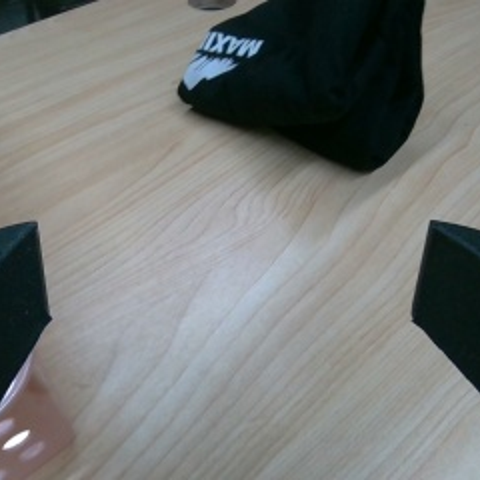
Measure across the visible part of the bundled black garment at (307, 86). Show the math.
Physical size ≈ 15.2 cm
Endpoints: (181, 86), (421, 86)
Size in pixels = 421 - 181 = 240 px
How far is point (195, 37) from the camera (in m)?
0.393
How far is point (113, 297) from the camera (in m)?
0.221
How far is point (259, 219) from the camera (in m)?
0.251
